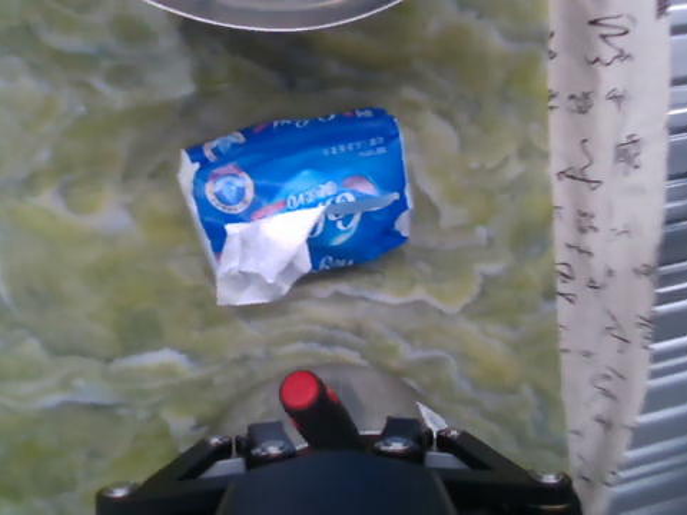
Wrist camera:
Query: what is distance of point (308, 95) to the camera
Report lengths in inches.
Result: approximately 17.9 in
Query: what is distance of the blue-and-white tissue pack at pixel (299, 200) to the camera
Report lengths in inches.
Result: approximately 16.4 in
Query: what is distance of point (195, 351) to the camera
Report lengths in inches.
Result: approximately 19.9 in
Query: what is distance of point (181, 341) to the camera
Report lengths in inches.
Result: approximately 19.7 in
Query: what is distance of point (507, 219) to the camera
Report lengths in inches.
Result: approximately 19.7 in
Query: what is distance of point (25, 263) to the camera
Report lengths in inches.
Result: approximately 18.4 in
